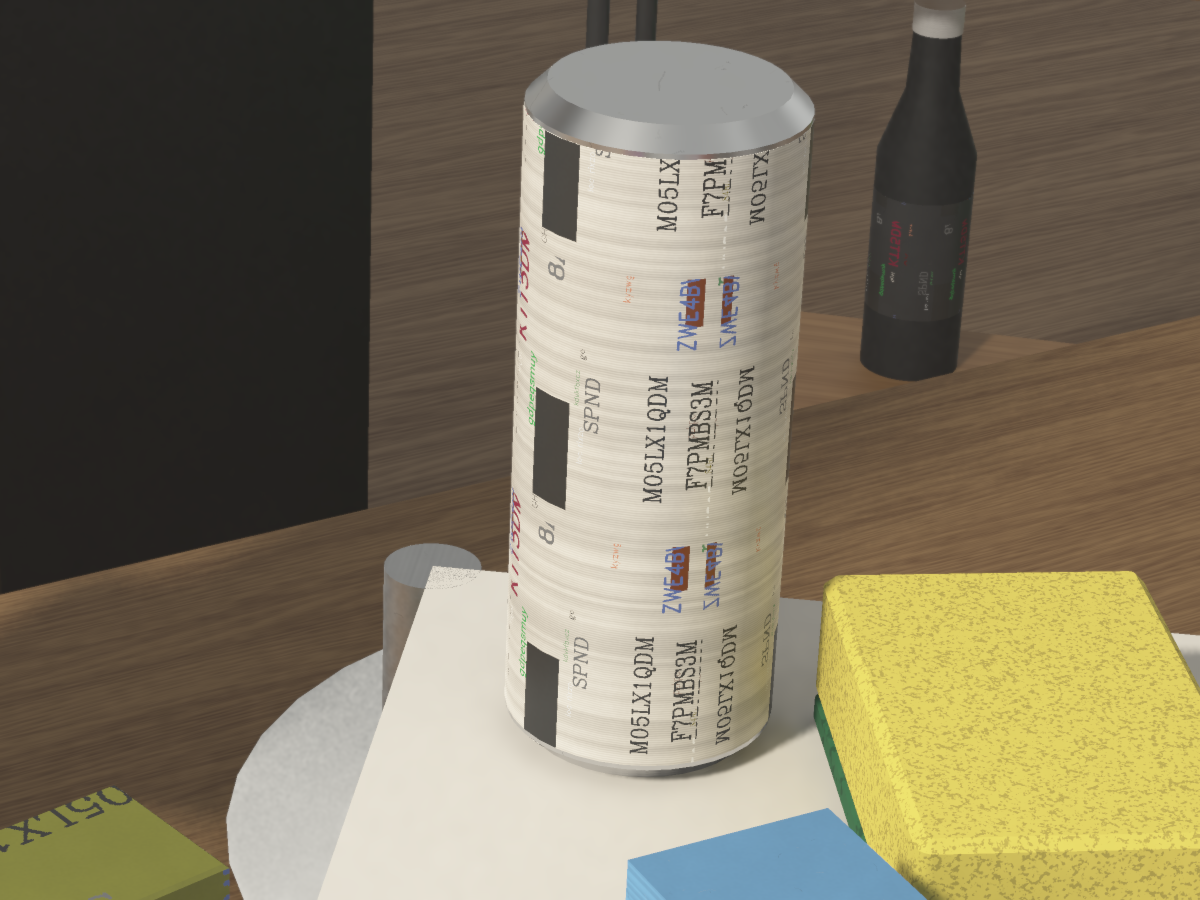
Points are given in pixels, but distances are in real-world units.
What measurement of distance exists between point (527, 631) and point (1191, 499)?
61.1 cm

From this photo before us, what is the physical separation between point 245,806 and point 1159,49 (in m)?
3.612

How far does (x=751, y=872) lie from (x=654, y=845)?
81 millimetres

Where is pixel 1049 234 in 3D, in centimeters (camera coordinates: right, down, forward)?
(51.2, -24.5, 381.2)

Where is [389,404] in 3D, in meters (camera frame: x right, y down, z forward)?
(-0.210, -0.045, 3.333)

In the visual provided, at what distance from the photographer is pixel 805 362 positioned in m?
2.054

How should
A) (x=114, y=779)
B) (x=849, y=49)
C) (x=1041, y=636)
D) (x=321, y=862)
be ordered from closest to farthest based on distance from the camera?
(x=1041, y=636) < (x=321, y=862) < (x=114, y=779) < (x=849, y=49)

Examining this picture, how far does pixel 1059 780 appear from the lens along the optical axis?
59.0cm

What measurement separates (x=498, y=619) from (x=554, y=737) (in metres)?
0.061

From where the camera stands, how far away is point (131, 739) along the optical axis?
1030 mm

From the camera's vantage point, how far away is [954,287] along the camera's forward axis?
2.018 meters

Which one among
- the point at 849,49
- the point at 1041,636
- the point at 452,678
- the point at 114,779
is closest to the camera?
the point at 1041,636

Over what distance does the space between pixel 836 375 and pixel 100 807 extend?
1.438 meters

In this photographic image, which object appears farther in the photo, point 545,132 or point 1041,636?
point 1041,636

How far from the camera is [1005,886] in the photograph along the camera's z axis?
0.575 metres

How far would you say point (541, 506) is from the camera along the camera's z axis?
2.061 feet

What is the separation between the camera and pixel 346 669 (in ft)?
3.372

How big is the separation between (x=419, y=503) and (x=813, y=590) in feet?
0.481

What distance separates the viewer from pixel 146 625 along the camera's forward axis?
43.09 inches

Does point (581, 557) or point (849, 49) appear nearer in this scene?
point (581, 557)

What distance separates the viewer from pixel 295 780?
97.8cm

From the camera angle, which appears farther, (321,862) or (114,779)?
(114,779)

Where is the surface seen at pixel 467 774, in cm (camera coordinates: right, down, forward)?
(-2.6, 6.3, 64.6)
